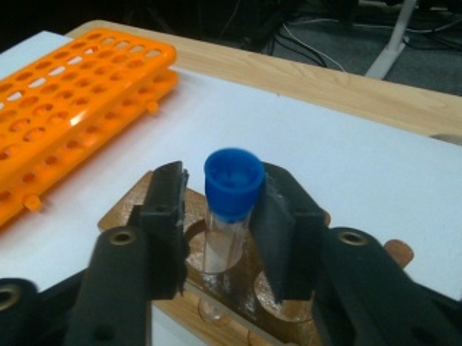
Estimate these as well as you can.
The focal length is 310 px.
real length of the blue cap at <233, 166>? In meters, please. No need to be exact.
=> 0.02 m.
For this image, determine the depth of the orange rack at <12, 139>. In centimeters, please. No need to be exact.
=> 24 cm.
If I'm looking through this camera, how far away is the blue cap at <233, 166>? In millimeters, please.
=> 76 mm.
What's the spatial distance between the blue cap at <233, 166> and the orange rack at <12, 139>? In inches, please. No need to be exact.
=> 9 in.
